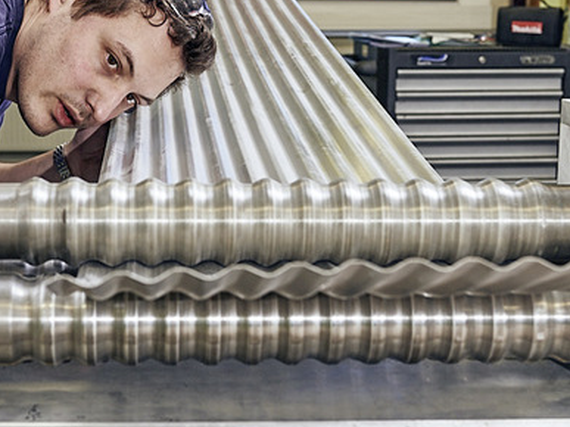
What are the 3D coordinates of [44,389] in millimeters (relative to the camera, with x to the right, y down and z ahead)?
(-174, 128, 743)

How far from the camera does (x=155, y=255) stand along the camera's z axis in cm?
72

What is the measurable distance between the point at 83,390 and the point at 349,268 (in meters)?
0.24

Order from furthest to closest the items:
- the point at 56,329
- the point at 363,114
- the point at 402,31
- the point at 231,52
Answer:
the point at 402,31 > the point at 231,52 > the point at 363,114 > the point at 56,329

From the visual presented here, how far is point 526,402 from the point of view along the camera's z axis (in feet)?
2.49

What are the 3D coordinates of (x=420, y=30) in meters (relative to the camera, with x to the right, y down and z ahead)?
(0.63, -0.86, 4.89)

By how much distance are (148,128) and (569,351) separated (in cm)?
58

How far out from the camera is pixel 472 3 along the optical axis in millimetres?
4892

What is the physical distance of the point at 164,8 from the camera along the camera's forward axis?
109 centimetres

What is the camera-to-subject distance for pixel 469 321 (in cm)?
74

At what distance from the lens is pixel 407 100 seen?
311cm

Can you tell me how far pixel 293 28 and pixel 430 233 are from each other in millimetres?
933

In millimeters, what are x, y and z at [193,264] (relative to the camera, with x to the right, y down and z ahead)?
(-65, 36, 735)

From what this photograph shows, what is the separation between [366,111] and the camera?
3.99 feet

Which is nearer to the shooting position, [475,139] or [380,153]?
[380,153]

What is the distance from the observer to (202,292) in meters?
0.63

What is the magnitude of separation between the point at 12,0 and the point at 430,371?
62cm

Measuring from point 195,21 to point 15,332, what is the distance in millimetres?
533

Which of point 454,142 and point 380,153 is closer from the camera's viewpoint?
point 380,153

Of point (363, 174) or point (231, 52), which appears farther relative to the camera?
point (231, 52)

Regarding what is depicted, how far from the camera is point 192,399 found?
0.74m

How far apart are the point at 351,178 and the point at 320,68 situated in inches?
19.0

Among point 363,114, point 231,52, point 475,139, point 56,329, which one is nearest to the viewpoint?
point 56,329
